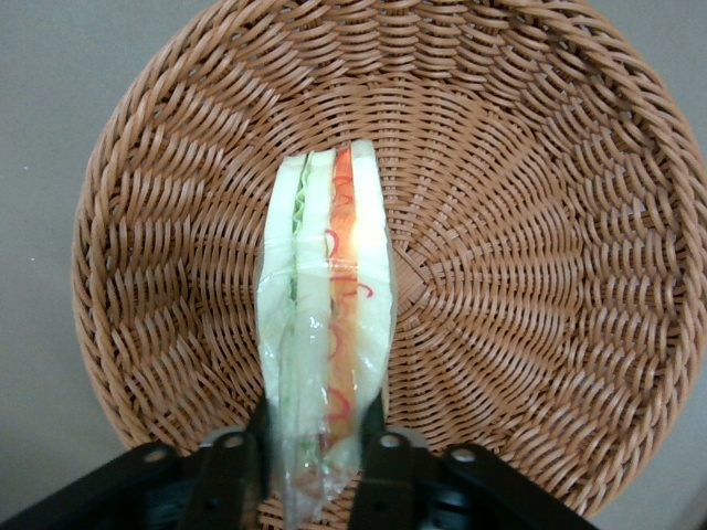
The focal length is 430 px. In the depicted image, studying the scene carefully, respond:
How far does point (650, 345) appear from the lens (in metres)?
0.21

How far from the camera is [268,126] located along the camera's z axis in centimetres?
22.4

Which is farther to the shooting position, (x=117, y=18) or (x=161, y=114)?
(x=117, y=18)

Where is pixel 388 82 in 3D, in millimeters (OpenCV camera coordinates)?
(17, -99, 224)

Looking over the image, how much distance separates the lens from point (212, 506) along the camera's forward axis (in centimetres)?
8.6

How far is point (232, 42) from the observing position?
0.19m

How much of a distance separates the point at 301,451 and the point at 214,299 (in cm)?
12.3

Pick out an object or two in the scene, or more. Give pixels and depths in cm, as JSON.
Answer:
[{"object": "sandwich", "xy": [326, 332], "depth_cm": 14.4}]

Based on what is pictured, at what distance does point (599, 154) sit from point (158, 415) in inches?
9.95

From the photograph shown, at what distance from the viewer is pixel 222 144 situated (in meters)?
0.22

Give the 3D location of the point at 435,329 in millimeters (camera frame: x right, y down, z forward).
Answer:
(44, 33, 240)

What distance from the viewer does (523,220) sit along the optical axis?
0.23 m

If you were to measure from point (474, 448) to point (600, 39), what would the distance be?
0.18 meters

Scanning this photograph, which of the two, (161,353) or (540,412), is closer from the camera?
(161,353)

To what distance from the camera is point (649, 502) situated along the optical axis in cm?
27.4

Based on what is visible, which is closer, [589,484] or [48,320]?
[589,484]

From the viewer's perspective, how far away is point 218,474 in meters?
0.10

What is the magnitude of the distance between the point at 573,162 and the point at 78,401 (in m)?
0.31
